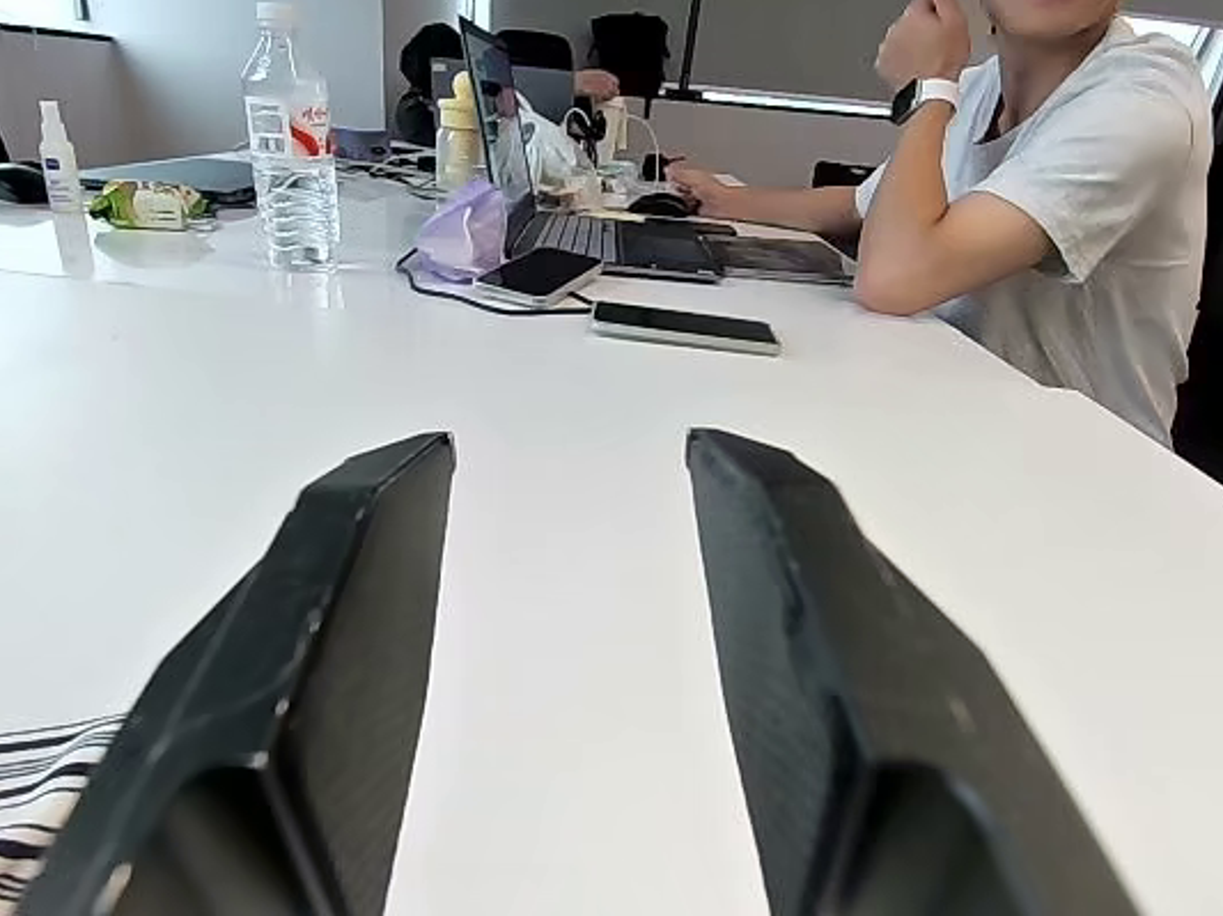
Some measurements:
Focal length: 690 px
**Determine the physical width of the sleeve at [1095, 168]. Report lengths in inches.**
Best guess: 4.8 inches.

**how long is the sleeve at [1095, 168]
Report lengths in inches.**
Approximately 6.9 inches.

